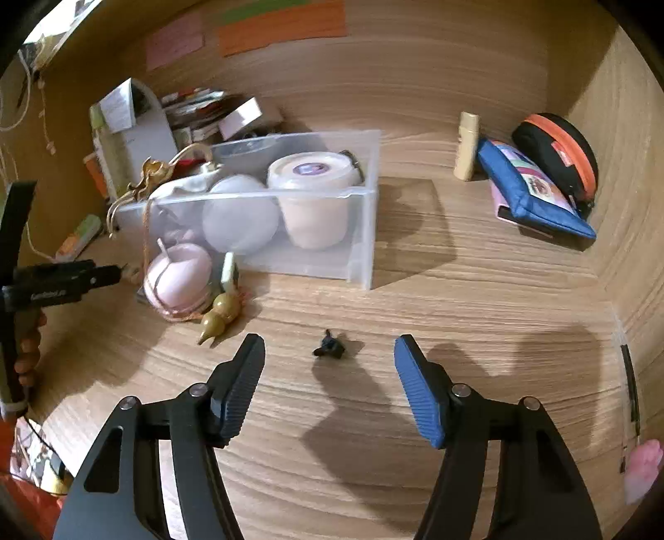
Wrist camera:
From where the picture was taken, the white lidded tub at (x=315, y=223) is about 16 centimetres away.
The small black clip at (x=329, y=347) sits 15 centimetres from the camera.
Seen from the camera, of the pale wood-grain tabletop at (x=477, y=315) and the wooden back wall at (x=415, y=70) the further one is the wooden back wall.
A straight line from the white lidded tub at (x=315, y=223) to the wooden back wall at (x=415, y=70) would be 31 centimetres long.
The range offset of pixel (x=225, y=178) beyond pixel (x=196, y=355) is 4 centimetres.
The estimated depth of pixel (x=443, y=370) from the camera is 8 centimetres.
Depth comparison of pixel (x=297, y=94) and pixel (x=120, y=290): the farther is pixel (x=297, y=94).
